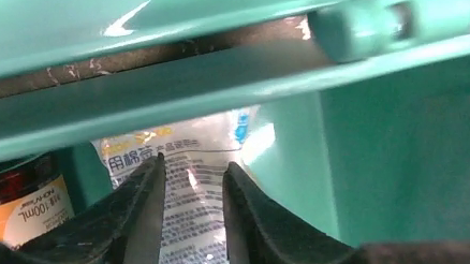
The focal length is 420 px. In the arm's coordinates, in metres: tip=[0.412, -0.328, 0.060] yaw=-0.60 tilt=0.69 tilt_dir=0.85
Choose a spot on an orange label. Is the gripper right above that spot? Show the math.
Orange label: pixel (13, 222)
Spot straight below the gripper: (191, 165)
Gap right in the image ≈ -0.061 m
Gap up in the image ≈ -0.017 m
Image right, in the arm's axes = (cos(yaw), sin(yaw)) = (cos(-0.60), sin(-0.60)) = (0.825, -0.565)
Image up, in the arm's axes = (-sin(yaw), cos(yaw)) = (0.565, 0.825)
Move = gap right * image right + gap up * image up = -0.061 * (0.825, -0.565) + (-0.017) * (0.565, 0.825) = (-0.060, 0.020) m
Target = tip + move = (0.412, -0.328) + (-0.060, 0.020) = (0.352, -0.308) m
Length of the move = sqrt((-0.060)^2 + 0.020^2) = 0.063 m
Lined up (within 0.02 m)? 0.063 >= 0.02, so no
